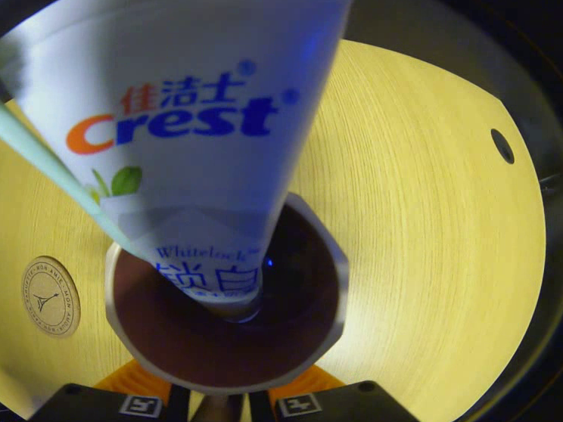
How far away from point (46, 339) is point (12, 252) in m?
0.118

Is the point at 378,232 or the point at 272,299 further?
the point at 378,232

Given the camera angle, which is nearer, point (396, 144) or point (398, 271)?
point (398, 271)

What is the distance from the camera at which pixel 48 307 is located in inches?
5.17

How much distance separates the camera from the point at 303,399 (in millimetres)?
62

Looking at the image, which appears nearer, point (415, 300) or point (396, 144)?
point (415, 300)

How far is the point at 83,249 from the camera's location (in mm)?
150

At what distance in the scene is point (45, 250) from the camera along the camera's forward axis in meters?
0.143

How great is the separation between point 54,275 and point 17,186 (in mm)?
140

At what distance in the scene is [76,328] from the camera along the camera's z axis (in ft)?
0.436

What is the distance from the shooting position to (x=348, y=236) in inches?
6.87

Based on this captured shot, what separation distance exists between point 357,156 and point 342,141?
0.061ft

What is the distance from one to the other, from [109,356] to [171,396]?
143mm

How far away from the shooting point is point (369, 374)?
155 mm

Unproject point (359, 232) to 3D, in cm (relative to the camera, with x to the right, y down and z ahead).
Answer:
(5.9, 1.7, 17.6)

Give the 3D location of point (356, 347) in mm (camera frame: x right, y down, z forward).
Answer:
(68, 117, 159)

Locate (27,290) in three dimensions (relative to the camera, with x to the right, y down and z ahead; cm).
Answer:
(-24.7, 9.1, 13.0)

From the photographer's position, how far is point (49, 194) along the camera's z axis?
0.154 m

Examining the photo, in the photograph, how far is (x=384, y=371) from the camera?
0.156m

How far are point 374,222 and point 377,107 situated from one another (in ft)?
0.411

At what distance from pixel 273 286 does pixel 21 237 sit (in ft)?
0.850
